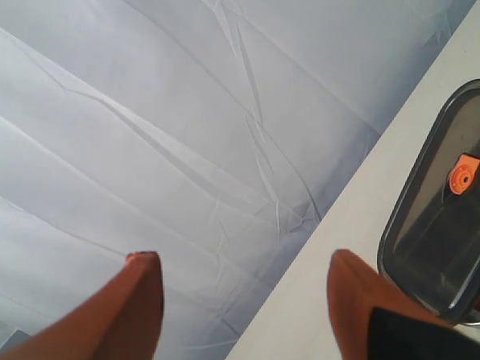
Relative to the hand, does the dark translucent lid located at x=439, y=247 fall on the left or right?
right
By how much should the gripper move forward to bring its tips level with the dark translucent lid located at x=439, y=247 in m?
0.237 m
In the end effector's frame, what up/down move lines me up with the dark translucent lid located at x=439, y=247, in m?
down: 0.130 m
